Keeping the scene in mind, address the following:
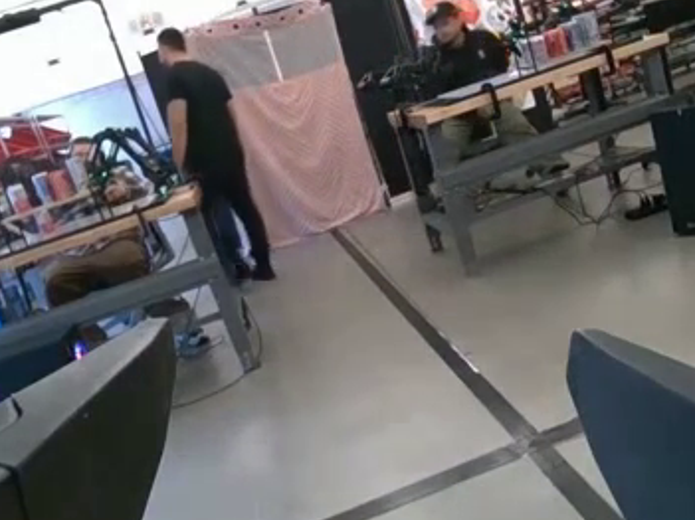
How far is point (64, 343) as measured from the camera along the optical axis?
8.678 feet

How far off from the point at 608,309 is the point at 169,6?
12.033 ft

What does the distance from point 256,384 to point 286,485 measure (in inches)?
31.04

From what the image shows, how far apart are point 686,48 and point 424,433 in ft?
9.211

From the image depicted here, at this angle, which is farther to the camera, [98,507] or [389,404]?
[389,404]

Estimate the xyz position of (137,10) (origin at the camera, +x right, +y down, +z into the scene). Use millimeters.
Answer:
(-1494, -1776, 4474)

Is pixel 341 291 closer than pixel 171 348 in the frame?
No

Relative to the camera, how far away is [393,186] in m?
4.778

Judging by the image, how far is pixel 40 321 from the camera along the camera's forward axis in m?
2.618

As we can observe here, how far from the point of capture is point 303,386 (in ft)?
8.355

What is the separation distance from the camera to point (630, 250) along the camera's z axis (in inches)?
115.07

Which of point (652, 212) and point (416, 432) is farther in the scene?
point (652, 212)

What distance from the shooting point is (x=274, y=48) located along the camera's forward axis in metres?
4.331

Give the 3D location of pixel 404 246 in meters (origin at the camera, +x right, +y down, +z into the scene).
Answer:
(0.341, -0.086, 3.878)

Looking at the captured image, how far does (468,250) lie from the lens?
3197 millimetres

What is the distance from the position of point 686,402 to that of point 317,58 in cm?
458.0

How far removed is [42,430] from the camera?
0.219ft

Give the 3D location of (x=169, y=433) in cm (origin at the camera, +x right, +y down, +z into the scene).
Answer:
(-69.3, 67.5, 249.4)

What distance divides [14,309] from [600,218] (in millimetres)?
2853

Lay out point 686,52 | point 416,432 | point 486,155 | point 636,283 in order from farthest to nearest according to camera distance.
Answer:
point 686,52
point 486,155
point 636,283
point 416,432

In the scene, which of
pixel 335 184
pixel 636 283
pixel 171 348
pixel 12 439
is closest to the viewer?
pixel 12 439

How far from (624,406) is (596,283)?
2785mm

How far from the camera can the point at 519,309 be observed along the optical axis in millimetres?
2641
